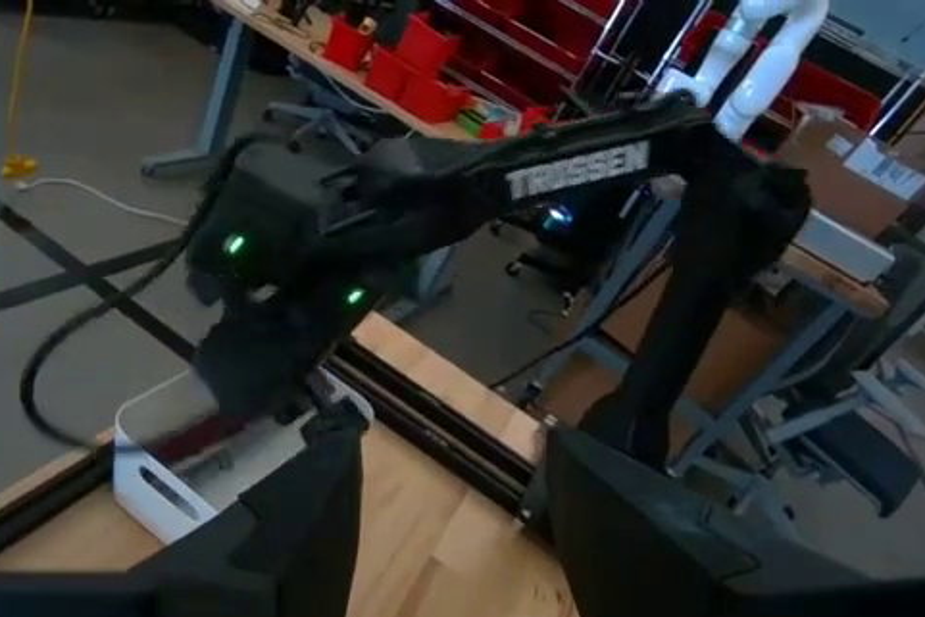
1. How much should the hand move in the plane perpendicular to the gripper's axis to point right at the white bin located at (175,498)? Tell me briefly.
Correction is 17.7 centimeters left and 19.5 centimeters down.
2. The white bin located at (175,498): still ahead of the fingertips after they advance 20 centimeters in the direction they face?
Yes.
